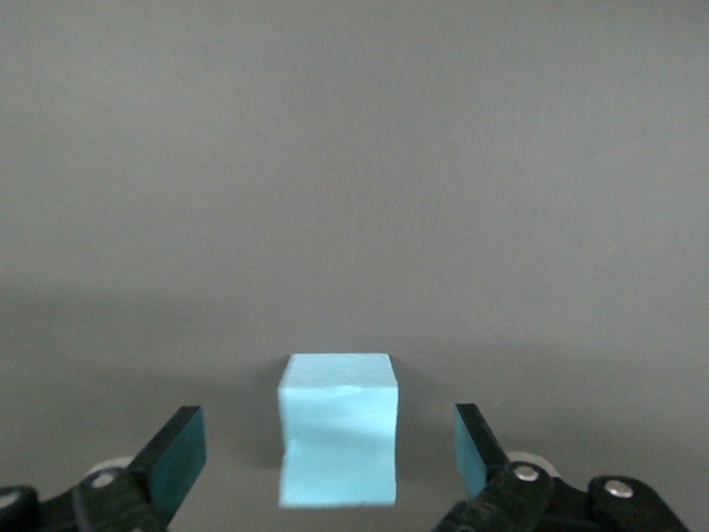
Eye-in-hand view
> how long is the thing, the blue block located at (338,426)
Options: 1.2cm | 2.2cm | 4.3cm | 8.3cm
8.3cm
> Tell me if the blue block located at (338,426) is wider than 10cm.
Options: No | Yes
No
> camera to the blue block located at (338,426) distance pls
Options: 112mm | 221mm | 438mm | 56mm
221mm
